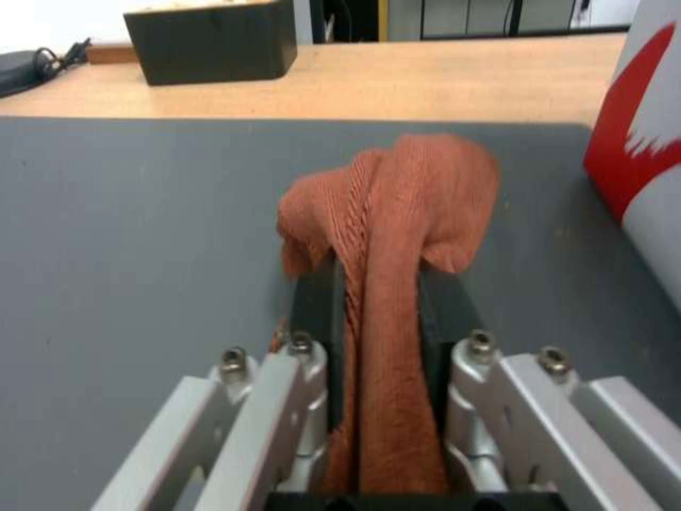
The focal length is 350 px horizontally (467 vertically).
quick q: the mat @ 142,212 farther from cam than the surface at 186,42? Answer yes or no.
Answer: No
Depth to the surface at 325,152, please. Give it in mm.
Answer: It's 348 mm away.
What's farther from the viewpoint: the surface at 369,186 or the surface at 180,182?
Answer: Farther: the surface at 180,182
Can you tell how far the surface at 645,381 is from the camera? Give it in mm.
Answer: About 171 mm from the camera.
i need the depth for the surface at 52,177
Give it in mm.
Answer: Somewhere near 371 mm.
how far the mat @ 142,212 from the surface at 52,177
Give it in mm.
Answer: Close to 146 mm.
